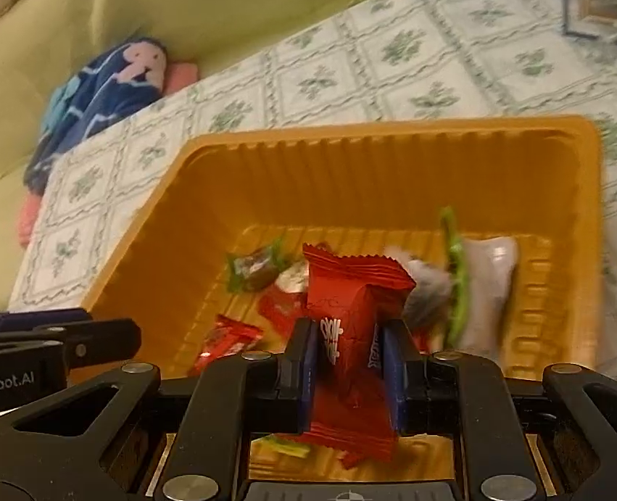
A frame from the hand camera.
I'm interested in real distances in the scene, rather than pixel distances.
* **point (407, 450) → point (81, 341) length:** 6 in
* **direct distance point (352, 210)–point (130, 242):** 6 in
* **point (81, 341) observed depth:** 8 in
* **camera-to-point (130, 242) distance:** 13 in
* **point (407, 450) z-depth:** 9 in
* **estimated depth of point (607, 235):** 10 in
